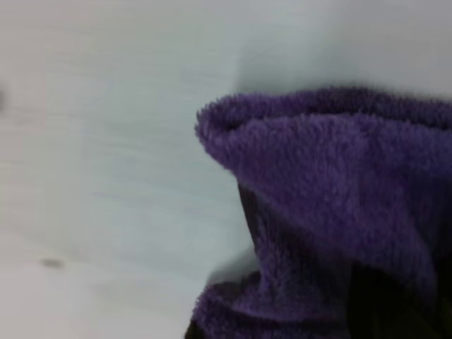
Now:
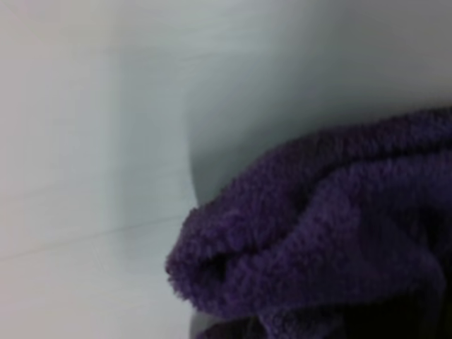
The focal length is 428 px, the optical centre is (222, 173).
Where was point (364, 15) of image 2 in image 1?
out of view
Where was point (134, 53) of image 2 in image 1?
out of view
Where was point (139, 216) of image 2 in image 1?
hidden
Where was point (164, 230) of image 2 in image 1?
hidden
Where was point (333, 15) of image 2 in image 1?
out of view
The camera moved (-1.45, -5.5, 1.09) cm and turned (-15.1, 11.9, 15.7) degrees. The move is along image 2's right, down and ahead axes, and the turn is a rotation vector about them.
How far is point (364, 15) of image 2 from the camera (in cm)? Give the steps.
Same point in image 1: out of view, so can't triangulate
Depth ≈ 9.9 cm
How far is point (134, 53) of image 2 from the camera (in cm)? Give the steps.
Same point in image 1: out of view, so can't triangulate
Depth ≈ 10.2 cm
